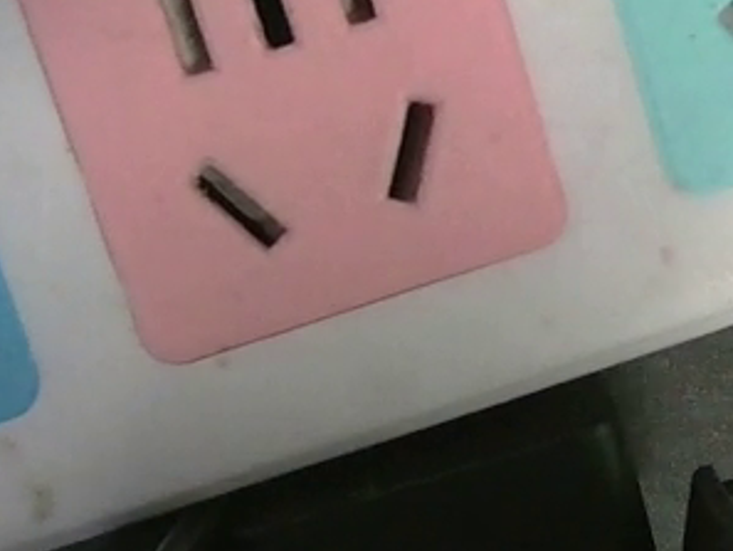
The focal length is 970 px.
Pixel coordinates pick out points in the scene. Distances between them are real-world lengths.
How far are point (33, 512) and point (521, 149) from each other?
1.87 inches

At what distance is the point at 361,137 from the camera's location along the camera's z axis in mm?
74

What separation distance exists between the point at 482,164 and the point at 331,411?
0.075 ft

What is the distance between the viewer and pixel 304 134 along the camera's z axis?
74 mm

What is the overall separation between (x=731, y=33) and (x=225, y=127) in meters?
0.040

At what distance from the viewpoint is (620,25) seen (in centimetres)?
7.2

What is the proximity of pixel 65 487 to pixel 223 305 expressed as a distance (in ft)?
0.063

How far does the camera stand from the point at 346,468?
3.33 inches

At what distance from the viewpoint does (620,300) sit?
7.6 cm

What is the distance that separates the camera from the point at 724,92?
73 mm

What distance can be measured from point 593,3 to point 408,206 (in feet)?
0.069

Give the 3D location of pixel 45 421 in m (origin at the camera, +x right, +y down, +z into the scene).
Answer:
(-0.025, 0.011, 0.079)

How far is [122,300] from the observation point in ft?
0.251

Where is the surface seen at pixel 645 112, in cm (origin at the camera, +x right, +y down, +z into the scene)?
(2.2, -1.3, 7.3)

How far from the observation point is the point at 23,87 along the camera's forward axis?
0.244 ft

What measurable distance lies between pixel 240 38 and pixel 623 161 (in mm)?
31

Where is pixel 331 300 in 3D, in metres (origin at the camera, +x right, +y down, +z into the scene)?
(-0.003, 0.002, 0.076)

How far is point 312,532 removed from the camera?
8.3 cm
